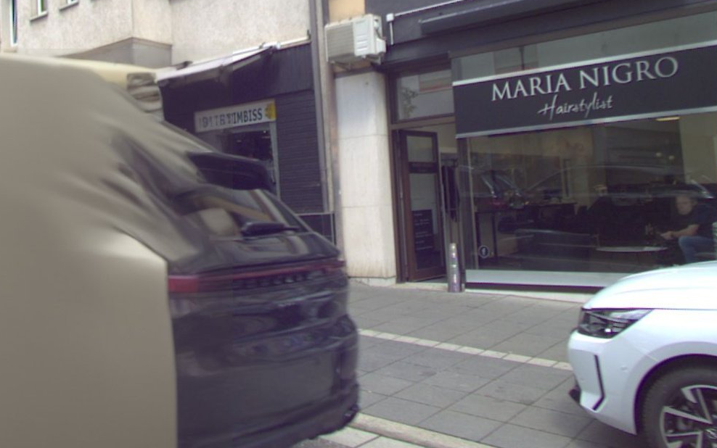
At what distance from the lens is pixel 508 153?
47.0ft

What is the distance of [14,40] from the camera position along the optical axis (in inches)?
594

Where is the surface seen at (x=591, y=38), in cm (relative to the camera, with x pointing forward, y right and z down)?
(909, 278, -219)

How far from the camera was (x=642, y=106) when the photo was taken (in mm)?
8248

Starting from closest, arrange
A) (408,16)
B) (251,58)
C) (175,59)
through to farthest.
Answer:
1. (408,16)
2. (251,58)
3. (175,59)

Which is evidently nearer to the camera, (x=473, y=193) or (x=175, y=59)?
(x=473, y=193)

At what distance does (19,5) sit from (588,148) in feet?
42.2

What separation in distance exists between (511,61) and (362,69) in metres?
1.93

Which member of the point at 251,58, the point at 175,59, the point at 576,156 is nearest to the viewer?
the point at 251,58

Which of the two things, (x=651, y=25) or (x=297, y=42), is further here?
(x=297, y=42)

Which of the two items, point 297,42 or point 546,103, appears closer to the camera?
point 546,103

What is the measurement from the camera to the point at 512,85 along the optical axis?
29.6ft

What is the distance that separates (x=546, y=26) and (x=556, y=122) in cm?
110

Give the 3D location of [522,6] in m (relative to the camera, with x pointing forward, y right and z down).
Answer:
(8.62, 1.89, -2.47)

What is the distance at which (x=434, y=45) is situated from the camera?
31.1ft

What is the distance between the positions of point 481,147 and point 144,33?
20.4 feet

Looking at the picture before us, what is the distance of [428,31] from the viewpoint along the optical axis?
9.28 meters

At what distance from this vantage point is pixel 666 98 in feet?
26.7

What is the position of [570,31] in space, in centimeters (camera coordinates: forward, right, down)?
(855, 239, -215)

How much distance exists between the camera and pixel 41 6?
13.0 meters

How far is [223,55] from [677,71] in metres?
6.32

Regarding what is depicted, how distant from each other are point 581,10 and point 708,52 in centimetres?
136

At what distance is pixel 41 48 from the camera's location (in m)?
12.6
